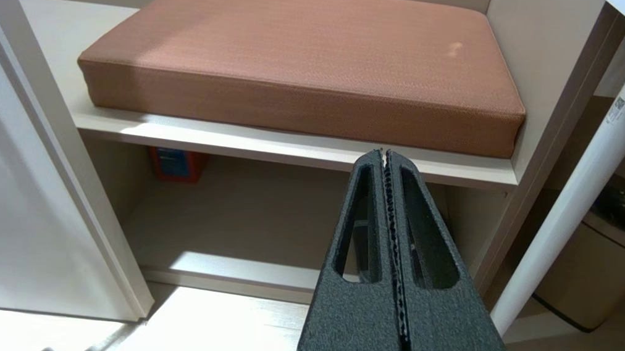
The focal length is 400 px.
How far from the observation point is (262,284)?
86.4 centimetres

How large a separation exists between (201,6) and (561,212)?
28.31 inches

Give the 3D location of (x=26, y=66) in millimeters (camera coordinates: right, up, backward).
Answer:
(-337, 129, -503)

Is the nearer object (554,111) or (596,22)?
(596,22)

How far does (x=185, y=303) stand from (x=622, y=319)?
99.6cm

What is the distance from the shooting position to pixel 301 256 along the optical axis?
0.903 metres

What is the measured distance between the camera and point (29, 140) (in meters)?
0.552

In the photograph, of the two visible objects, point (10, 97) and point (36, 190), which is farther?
point (36, 190)

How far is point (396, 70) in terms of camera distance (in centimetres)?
62.7

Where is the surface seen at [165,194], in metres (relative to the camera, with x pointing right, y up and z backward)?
(-0.368, -0.049, -1.035)

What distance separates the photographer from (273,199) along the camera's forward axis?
40.21 inches

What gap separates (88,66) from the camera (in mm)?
643

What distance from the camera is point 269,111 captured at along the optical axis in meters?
0.631

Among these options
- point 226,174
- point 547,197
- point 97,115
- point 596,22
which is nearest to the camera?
point 596,22

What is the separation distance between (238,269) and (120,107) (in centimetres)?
40.3

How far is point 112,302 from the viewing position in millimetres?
800

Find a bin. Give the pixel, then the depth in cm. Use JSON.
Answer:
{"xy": [614, 257], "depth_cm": 70.8}

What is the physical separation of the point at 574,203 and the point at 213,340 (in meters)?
0.704
